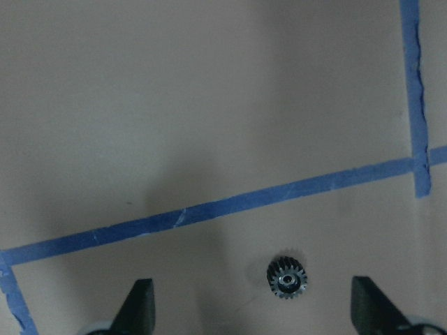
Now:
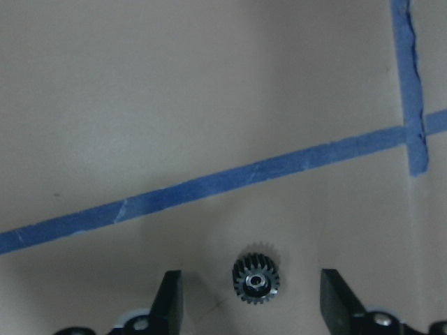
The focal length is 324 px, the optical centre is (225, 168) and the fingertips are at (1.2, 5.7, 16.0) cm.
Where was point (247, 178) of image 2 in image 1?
[284, 195]
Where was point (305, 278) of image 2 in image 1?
[327, 279]
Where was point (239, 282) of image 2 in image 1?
[274, 280]
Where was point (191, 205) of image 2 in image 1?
[237, 215]
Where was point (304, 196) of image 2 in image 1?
[330, 211]
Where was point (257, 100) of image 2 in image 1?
[295, 132]
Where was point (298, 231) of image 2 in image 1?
[323, 239]
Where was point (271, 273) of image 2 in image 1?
[301, 274]
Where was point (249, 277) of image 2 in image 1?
[282, 276]
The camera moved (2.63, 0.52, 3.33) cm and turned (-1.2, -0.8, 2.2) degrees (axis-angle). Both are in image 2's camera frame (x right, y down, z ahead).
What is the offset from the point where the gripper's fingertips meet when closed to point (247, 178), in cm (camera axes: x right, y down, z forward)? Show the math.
Same point in image 1: (284, 195)
Lens distortion: small
Corrected for the turn = (284, 195) rotated by (1.2, 0.8, -2.2) degrees = (289, 186)
Parallax in x = 289 - 247 = 42 px
Pixels from centre = 289 - 225 = 64 px
Depth = (focal length × move right - pixels from centre × move ahead) / parallax = (324 × 2.63 - 64 × 3.33) / 42 = (852.12 - 213.12) / 42 = 639 / 42 = 15.2 cm
Right of the camera = (x - centre x) × depth / focal length = (247 - 225) × 15.2 / 324 = 1.0 cm
Down from the camera = (y - centre y) × depth / focal length = (178 - 168) × 15.2 / 324 = 0.5 cm
Offset = (right, down, depth) - fingertips = (1.0, 0.5, 15.2) - (1.2, 5.7, 16.0) = (-0.2, -5.2, -0.8) cm
Between the fingers? no
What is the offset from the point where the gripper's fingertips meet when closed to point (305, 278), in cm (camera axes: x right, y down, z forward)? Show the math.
Same point in image 1: (327, 279)
Lens distortion: small
Corrected for the turn = (327, 279) rotated by (1.2, 0.8, -2.2) degrees = (335, 268)
Parallax in x = 335 - 305 = 30 px
Pixels from centre = 335 - 225 = 110 px
Depth = (focal length × move right - pixels from centre × move ahead) / parallax = (324 × 2.63 - 110 × 3.33) / 30 = (852.12 - 366.3) / 30 = 485.82 / 30 = 16.2 cm
Right of the camera = (x - centre x) × depth / focal length = (305 - 225) × 16.2 / 324 = 4.0 cm
Down from the camera = (y - centre y) × depth / focal length = (278 - 168) × 16.2 / 324 = 5.5 cm
Offset = (right, down, depth) - fingertips = (4.0, 5.5, 16.2) - (1.2, 5.7, 16.0) = (2.8, -0.2, 0.2) cm
Between the fingers? maybe
